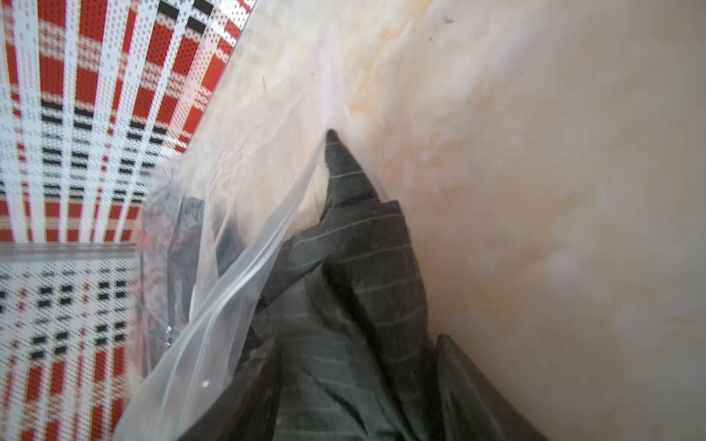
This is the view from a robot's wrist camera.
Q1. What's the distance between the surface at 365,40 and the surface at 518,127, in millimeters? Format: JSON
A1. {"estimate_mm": 131}

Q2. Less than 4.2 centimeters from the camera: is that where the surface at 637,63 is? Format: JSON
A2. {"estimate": false}

